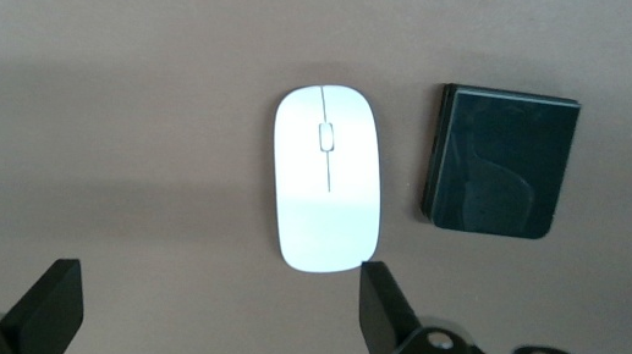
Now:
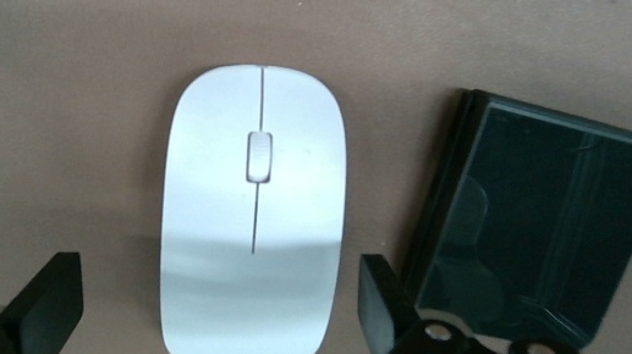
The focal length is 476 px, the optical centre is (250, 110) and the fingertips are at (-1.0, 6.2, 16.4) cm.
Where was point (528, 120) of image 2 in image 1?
[485, 98]
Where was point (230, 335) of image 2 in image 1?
[321, 243]
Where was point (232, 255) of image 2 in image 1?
[317, 195]
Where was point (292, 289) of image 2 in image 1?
[353, 211]
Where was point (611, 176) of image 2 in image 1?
[546, 126]
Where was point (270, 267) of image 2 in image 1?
[340, 201]
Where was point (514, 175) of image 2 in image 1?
[480, 131]
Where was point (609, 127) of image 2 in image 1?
[542, 96]
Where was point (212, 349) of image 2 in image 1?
[312, 254]
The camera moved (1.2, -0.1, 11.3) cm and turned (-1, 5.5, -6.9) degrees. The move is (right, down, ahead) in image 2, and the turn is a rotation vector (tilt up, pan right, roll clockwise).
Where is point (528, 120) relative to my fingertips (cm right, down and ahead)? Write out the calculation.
Match in image 1: (485, 98)
Lens distortion: small
With the camera's turn undone = (485, 98) rotated by (1, -5.5, 6.9) degrees = (431, 115)
Disparity in x = 431 - 528 = -97 px
Pixels from centre = 431 - 250 = 181 px
Depth = (focal length * move right - pixels from centre * move ahead) / disparity = (476 * 1.2 - 181 * 11.3) / (-97) = (571.2 - 2045.3) / (-97) = -1474.1 / (-97) = 15.2 cm
Right of the camera = (x - centre x) * depth / focal length = (528 - 250) * 15.2 / 476 = 8.9 cm
Down from the camera = (y - centre y) * depth / focal length = (120 - 110) * 15.2 / 476 = 0.3 cm
From the fingertips = (right, down, depth) - fingertips = (8.9, 0.3, 15.2) - (-1.0, 6.2, 16.4) = (9.9, -5.9, -1.2) cm
Would the fingertips close on that exact spot? no
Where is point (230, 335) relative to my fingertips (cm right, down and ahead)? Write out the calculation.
Match in image 1: (321, 243)
Lens distortion: small
With the camera's turn undone = (321, 243) rotated by (1, -5.5, 6.9) degrees = (259, 238)
Disparity in y = 238 - 335 = -97 px
Pixels from centre = 238 - 110 = 128 px
Depth = (focal length * move down - pixels from centre * move ahead) / disparity = (476 * (-0.1) - 128 * 11.3) / (-97) = (-47.6 - 1446.4) / (-97) = -1494 / (-97) = 15.4 cm
Right of the camera = (x - centre x) * depth / focal length = (230 - 250) * 15.4 / 476 = -0.6 cm
Down from the camera = (y - centre y) * depth / focal length = (335 - 110) * 15.4 / 476 = 7.3 cm
From the fingertips = (right, down, depth) - fingertips = (-0.6, 7.3, 15.4) - (-1.0, 6.2, 16.4) = (0.4, 1.1, -1.0) cm
Would the fingertips close on that exact spot? maybe
